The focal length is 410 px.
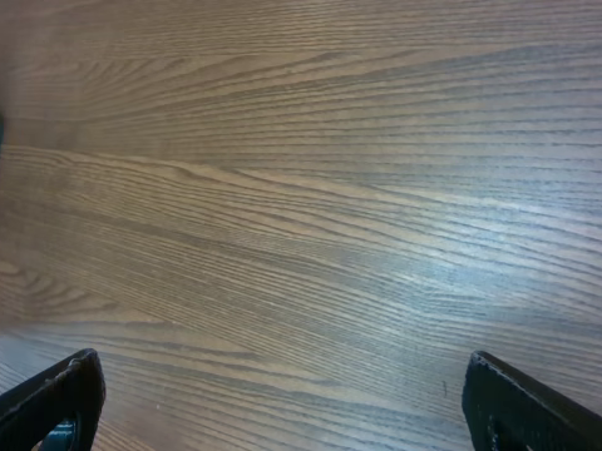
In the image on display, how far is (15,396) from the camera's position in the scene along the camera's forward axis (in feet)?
0.220

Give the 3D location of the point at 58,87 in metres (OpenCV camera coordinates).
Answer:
(-0.336, -0.192, 0.541)

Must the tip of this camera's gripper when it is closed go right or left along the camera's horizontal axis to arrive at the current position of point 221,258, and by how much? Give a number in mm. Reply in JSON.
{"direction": "left", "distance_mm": 72}

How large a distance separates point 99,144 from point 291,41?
0.879 feet

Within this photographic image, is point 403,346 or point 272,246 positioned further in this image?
point 272,246

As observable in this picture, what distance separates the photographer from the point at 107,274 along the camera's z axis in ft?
1.470

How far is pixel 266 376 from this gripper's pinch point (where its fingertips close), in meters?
0.277

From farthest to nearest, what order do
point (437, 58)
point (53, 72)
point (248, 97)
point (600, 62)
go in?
point (53, 72), point (248, 97), point (437, 58), point (600, 62)

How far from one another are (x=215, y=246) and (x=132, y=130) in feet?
0.619

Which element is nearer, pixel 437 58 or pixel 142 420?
pixel 437 58

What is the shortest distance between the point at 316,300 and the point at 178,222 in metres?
0.172

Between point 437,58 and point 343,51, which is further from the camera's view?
point 343,51

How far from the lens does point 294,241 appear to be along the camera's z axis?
362mm

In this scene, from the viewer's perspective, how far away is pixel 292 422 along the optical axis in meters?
0.337

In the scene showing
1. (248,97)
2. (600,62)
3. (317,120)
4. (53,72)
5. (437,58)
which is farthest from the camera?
(53,72)

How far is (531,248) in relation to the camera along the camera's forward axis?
290 mm

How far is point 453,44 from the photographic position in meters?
0.334

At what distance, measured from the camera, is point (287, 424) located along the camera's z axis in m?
0.339

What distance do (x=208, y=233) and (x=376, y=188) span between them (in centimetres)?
17.0

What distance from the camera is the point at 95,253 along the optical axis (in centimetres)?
46.1

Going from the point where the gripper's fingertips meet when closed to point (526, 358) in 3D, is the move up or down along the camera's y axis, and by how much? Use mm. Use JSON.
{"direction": "down", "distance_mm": 56}

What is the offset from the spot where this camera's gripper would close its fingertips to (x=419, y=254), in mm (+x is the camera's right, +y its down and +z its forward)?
(96, -12, 224)

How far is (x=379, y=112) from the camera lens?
1.149 feet

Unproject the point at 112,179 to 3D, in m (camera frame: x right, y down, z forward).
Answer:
(-0.223, -0.054, 0.469)

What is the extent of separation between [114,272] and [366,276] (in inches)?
11.21

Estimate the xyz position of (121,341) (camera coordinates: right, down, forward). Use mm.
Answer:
(-193, 125, 426)

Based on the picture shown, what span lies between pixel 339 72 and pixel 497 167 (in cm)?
16.0
